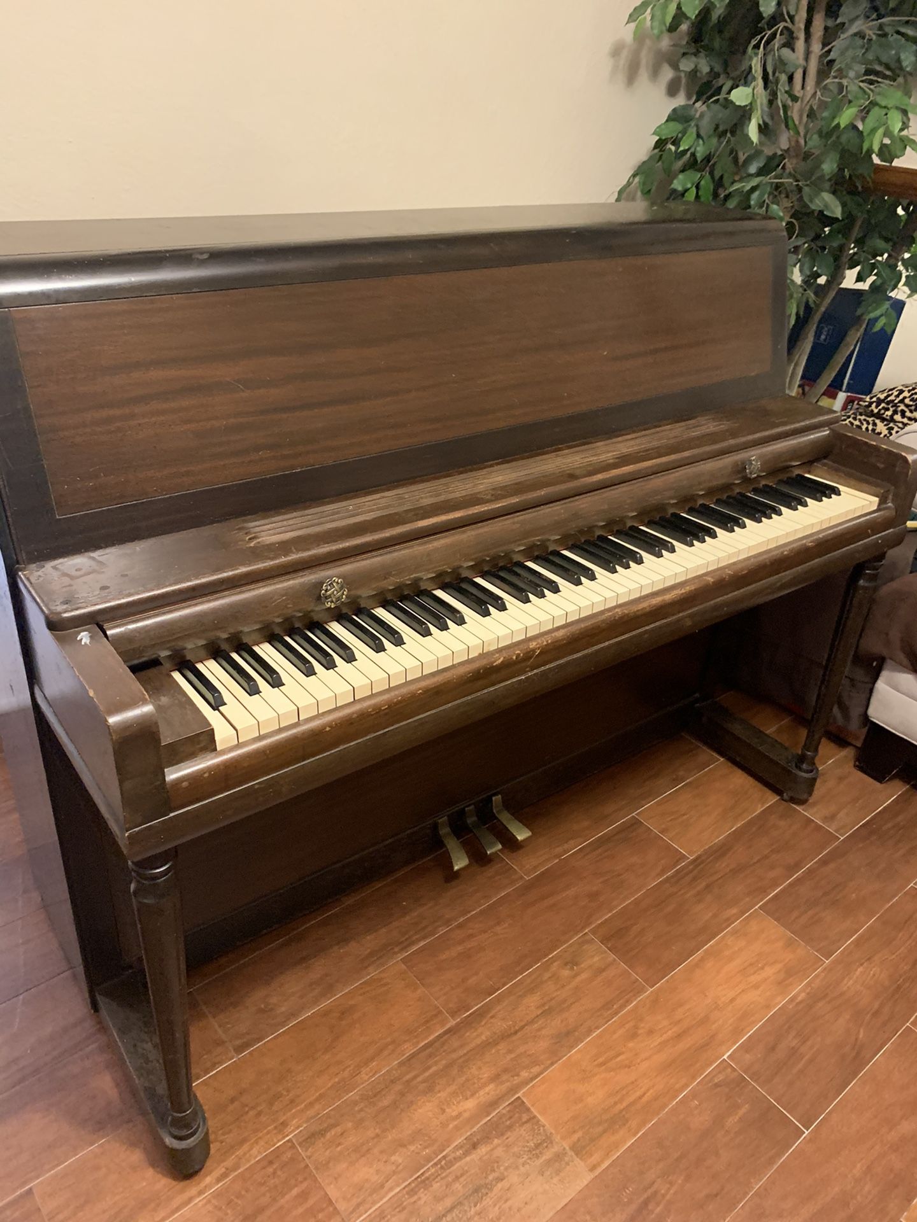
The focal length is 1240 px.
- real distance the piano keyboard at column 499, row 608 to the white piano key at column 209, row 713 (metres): 0.5
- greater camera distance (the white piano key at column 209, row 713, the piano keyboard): piano keyboard
